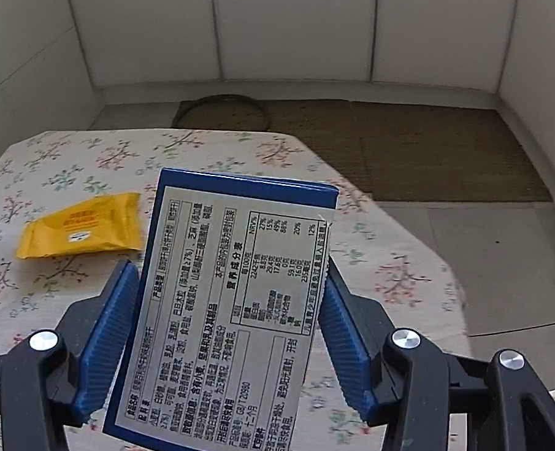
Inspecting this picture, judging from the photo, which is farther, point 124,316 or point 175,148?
point 175,148

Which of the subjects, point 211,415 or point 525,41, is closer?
point 211,415

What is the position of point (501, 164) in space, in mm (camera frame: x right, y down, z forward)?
(577, -131, 834)

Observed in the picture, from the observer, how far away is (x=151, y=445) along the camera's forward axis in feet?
0.309

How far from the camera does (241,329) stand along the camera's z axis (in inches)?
4.09

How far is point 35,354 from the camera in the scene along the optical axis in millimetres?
66

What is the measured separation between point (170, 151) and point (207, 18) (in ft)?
1.832

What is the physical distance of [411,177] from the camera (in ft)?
2.652

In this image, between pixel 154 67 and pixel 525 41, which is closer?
pixel 525 41

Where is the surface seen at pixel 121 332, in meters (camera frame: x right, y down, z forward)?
(-0.042, 0.031, 0.096)

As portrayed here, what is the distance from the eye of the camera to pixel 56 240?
0.331m

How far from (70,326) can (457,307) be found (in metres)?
0.317

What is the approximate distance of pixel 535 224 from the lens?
0.701 meters

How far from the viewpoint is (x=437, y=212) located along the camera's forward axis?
29.02 inches

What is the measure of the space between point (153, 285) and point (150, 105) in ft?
3.459

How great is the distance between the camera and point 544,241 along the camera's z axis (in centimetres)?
67.1

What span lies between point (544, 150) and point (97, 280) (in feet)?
3.058

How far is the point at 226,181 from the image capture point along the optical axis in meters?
0.112

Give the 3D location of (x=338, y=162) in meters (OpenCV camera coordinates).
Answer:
(0.139, -0.139, 0.847)

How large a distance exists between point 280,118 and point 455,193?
48.6cm

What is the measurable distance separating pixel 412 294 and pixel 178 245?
266 millimetres

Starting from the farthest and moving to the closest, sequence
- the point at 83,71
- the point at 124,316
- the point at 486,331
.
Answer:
the point at 83,71, the point at 486,331, the point at 124,316

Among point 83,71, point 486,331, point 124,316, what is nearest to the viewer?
point 124,316
